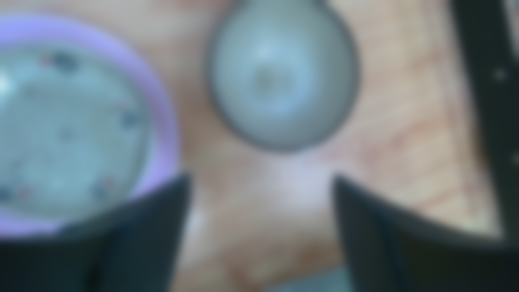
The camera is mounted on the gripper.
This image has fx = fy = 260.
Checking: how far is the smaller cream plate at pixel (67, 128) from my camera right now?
231 mm
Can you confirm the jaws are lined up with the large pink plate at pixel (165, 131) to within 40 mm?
no
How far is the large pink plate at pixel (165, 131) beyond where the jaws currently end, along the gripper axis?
82 mm
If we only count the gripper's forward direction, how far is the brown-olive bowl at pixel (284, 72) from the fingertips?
149 mm
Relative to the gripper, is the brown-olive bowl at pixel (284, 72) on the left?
no
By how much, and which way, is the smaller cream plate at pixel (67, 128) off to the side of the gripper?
left by 174 mm
